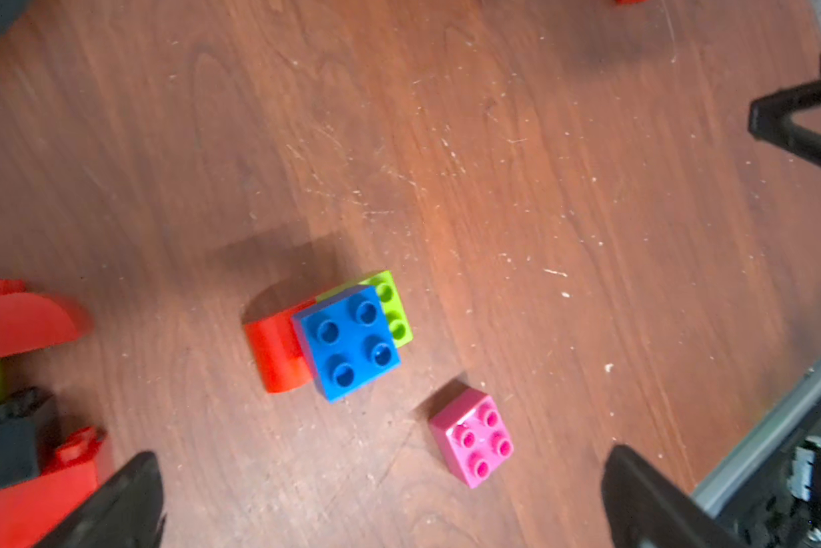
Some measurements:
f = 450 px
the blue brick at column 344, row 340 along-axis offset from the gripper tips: 0.067 meters
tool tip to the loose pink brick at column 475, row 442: 0.150 meters
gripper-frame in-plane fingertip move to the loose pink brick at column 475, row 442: 0.044 meters right, 0.112 meters down
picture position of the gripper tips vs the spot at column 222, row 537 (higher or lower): higher
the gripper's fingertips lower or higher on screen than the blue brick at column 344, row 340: lower
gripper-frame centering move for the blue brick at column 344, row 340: 0.016 meters left, 0.030 meters down
